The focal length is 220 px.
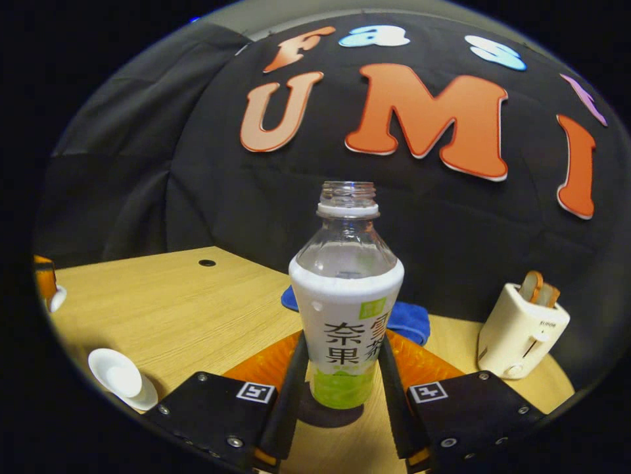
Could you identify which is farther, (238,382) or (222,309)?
(222,309)

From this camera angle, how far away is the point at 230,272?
0.503 meters

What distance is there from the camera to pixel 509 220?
294 mm

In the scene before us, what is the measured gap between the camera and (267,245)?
59.5 cm

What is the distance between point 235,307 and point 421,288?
38.7cm

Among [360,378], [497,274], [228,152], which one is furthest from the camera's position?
[228,152]

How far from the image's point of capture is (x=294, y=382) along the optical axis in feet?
0.261

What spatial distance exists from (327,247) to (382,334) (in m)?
0.064

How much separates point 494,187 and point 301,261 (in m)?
0.432

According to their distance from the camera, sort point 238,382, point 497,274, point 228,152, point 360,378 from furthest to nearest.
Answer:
point 228,152 → point 497,274 → point 360,378 → point 238,382

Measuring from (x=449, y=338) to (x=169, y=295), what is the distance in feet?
1.839

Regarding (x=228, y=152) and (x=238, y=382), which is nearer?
(x=238, y=382)

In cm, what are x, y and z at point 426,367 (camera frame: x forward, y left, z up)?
(7.9, -5.6, -7.8)

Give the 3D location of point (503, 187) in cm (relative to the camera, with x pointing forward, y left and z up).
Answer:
(28.8, -37.2, 11.8)

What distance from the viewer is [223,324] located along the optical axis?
0.964ft

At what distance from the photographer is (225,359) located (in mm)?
208

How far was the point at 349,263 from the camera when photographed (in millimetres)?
89

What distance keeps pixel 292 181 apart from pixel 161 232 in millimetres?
606

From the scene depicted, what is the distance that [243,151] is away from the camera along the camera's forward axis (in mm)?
562

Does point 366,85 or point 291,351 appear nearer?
point 291,351

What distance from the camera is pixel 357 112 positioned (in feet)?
1.347

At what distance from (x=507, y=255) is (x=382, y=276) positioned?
17.08 inches

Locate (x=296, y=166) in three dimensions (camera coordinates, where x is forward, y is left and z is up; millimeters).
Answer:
(512, 53, 202)
